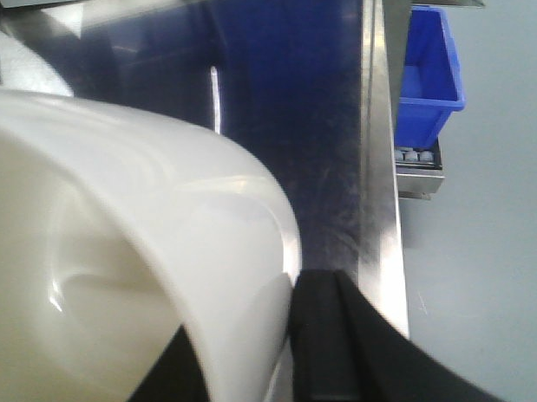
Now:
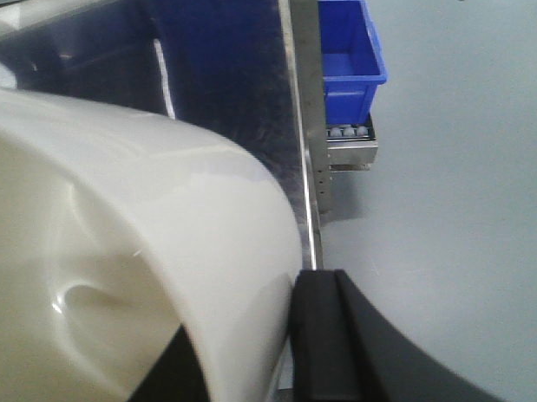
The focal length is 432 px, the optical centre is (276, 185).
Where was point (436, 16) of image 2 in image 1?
[519, 29]
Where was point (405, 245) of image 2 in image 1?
[459, 284]
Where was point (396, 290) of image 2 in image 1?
[444, 332]
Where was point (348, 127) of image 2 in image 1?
[410, 151]
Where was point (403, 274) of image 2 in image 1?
[454, 315]
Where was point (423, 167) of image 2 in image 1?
[488, 198]
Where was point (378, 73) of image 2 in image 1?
[455, 98]
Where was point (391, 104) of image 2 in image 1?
[459, 123]
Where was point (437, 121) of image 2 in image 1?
[509, 148]
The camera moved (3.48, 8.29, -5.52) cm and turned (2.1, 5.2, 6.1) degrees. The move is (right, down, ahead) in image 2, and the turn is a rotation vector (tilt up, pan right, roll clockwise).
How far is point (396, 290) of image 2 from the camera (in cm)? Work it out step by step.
Match in image 1: (444, 332)
Lens distortion: small
Corrected for the turn = (444, 332) rotated by (-2.1, -5.2, -6.1) degrees = (417, 328)
Shift in y = 328 − 290 = 38 px
Pixels from centre = 328 − 185 = 143 px
Depth = (focal length × move down − pixels from centre × move ahead) ÷ shift = (432 × 8.29 − 143 × (-5.52)) ÷ 38 = (3581.28 − (-789.36)) ÷ 38 = 4370.64 ÷ 38 = 115.0 cm
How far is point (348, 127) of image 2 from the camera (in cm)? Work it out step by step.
Match in image 1: (410, 151)
Lens distortion: small
Corrected for the turn = (410, 151) rotated by (-2.1, -5.2, -6.1) degrees = (364, 156)
Shift in y = 156 − 127 = 29 px
Pixels from centre = 156 − 185 = -29 px
Depth = (focal length × move down − pixels from centre × move ahead) ÷ shift = (432 × 8.29 − (-29) × (-5.52)) ÷ 29 = (3581.28 − 160.08) ÷ 29 = 3421.2 ÷ 29 = 118.0 cm
